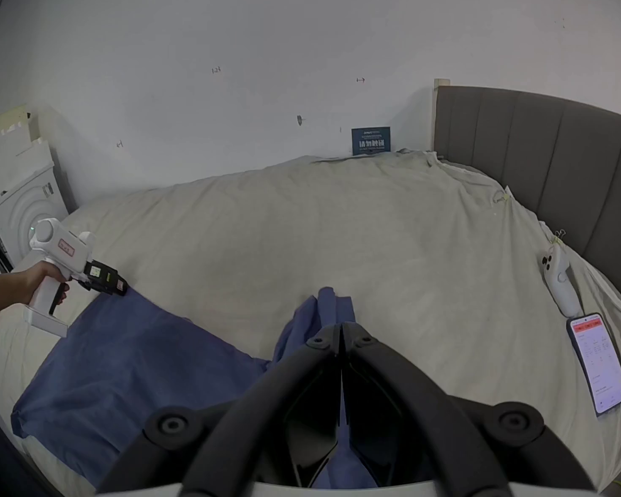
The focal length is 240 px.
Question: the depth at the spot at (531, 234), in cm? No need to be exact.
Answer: About 33 centimetres from the camera.

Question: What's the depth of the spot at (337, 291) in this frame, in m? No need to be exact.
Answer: The camera is 0.36 metres from the spot at (337, 291).

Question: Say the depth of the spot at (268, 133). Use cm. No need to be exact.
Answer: Close to 95 centimetres.

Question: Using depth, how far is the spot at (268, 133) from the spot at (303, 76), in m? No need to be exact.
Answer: The distance is about 0.29 metres.

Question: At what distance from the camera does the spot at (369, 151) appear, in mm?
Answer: 992 millimetres.

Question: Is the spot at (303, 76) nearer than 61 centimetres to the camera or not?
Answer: no

